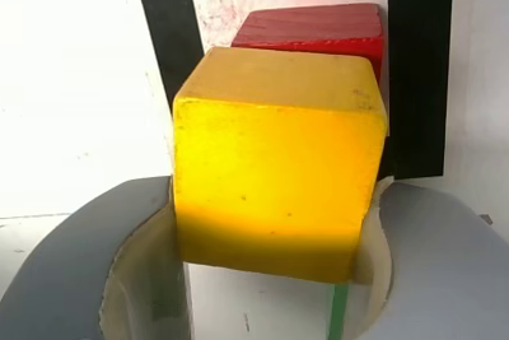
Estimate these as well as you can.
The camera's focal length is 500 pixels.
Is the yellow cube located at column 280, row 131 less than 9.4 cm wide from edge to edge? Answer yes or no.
Yes
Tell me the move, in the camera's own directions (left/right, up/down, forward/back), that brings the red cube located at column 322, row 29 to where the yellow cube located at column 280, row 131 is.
Left: 2.0 cm, down: 3.6 cm, back: 4.3 cm
